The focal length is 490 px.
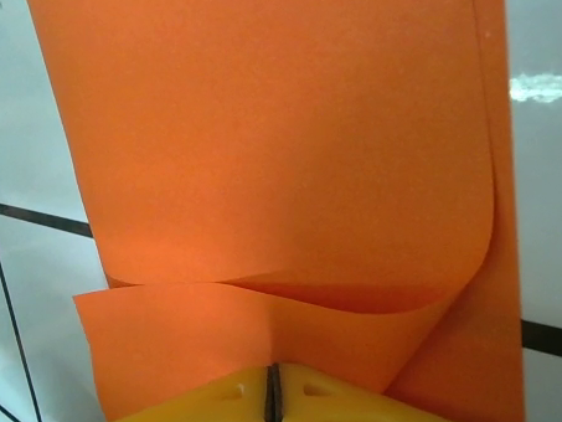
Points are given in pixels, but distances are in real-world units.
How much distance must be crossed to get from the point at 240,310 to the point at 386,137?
0.046 metres

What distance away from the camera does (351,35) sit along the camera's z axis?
6.6 cm

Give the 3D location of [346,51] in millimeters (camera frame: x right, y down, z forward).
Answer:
(9, -22, 67)

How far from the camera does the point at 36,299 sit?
0.516 feet

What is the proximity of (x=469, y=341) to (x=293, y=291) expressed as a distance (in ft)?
0.099

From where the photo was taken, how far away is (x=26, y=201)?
0.466 feet

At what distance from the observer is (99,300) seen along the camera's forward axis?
0.127m

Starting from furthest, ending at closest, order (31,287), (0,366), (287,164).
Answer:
(0,366) → (31,287) → (287,164)

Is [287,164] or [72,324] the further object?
[72,324]

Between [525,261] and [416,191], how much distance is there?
16mm

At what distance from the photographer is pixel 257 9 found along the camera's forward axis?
0.074 meters

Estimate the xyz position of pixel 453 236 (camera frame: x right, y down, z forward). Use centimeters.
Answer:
(2.3, 0.3, 6.6)

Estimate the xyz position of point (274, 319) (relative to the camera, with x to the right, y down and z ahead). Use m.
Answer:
(-0.001, 0.020, 0.090)

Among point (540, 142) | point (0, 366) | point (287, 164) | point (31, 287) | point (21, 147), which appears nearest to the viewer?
point (540, 142)

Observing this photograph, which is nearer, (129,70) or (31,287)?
(129,70)

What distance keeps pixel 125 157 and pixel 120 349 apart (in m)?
0.054

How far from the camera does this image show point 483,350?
0.068 m

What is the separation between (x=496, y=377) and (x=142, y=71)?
80mm

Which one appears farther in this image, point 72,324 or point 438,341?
point 72,324

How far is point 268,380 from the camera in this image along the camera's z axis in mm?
81

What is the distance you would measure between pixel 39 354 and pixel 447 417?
0.481 ft

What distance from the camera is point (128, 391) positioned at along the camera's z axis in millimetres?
132

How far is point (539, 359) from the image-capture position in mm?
64
